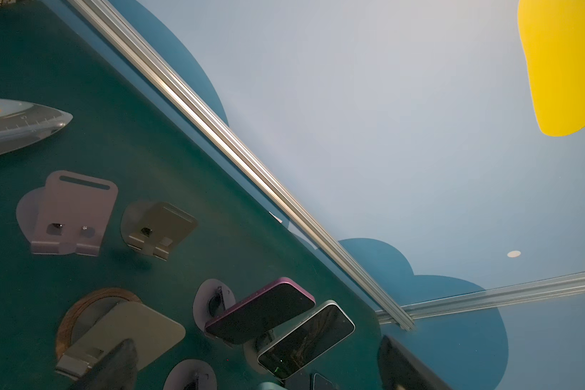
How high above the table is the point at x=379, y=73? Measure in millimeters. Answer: 330
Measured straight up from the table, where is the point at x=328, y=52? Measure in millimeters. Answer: 288
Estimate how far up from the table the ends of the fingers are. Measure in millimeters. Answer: 261
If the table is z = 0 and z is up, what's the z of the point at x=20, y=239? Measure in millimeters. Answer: 0
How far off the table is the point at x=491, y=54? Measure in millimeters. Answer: 448
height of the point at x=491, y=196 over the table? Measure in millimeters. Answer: 396
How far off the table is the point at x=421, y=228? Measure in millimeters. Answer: 261
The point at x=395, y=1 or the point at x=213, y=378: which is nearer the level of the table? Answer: point at x=213, y=378
